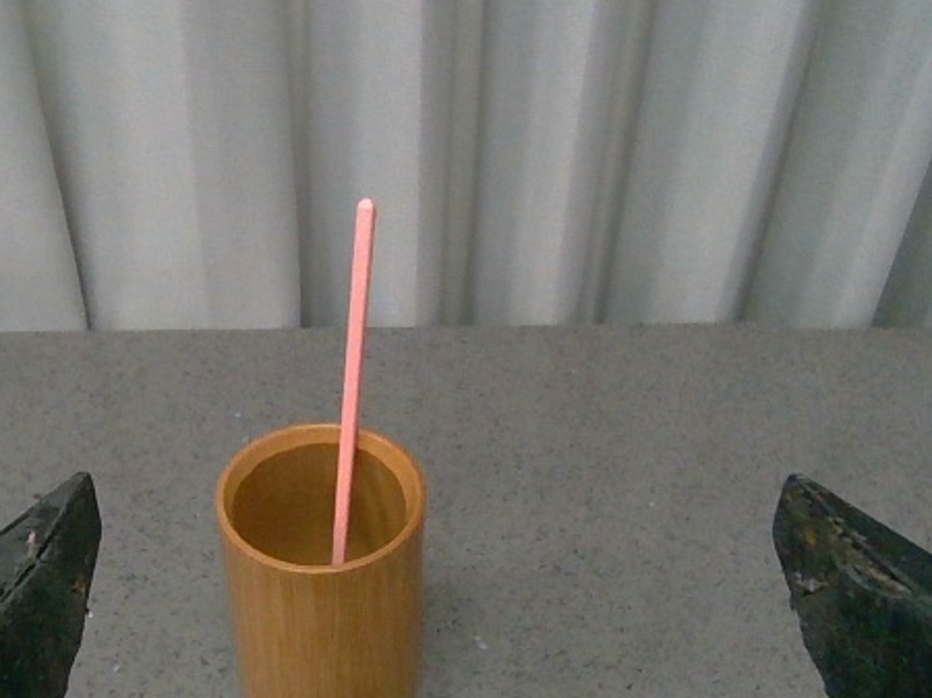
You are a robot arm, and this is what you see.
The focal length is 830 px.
For alignment with the cup at pixel <326, 632>, is a rightward move of the end effector required? (yes/no)
No
Looking at this photo, what's the depth of the cup at pixel <326, 632> (centimetres)?
29.9 centimetres
How much do I need to move up or down, in my own frame, to center the gripper on the cup at pixel <326, 632> (centimetres)?
18.1 centimetres down
